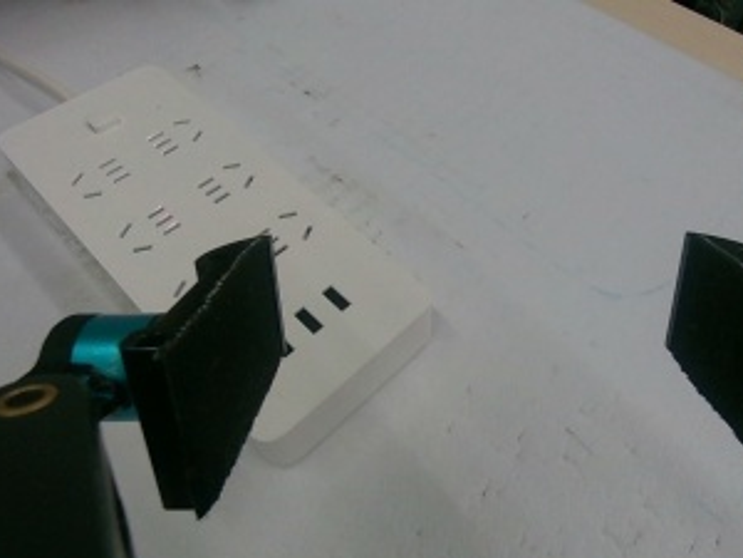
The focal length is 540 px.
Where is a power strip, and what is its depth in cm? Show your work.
Pixel: (162, 187)
Endpoints: (139, 307), (291, 176)
Apparent size = √((291 − 139)² + (307 − 176)²) = 201 px
Actual size ≈ 8.4 cm
Depth = focal length × actual size / apparent size = 540 × 8.4 / 201 = 22.6 cm
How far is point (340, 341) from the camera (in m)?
0.198
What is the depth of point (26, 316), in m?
0.235
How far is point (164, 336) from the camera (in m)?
0.075
